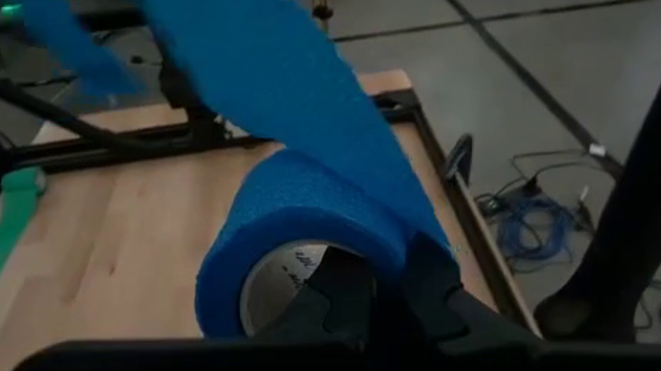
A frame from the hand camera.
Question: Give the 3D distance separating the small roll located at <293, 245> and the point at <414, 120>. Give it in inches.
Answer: 29.5 inches

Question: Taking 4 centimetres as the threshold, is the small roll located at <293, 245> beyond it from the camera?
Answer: yes

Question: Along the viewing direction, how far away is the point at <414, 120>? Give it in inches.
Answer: 32.0 inches

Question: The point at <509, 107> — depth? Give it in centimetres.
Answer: 214.6 centimetres

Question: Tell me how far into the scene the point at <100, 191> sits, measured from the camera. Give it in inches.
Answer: 29.4 inches

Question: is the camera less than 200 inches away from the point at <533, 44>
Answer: yes

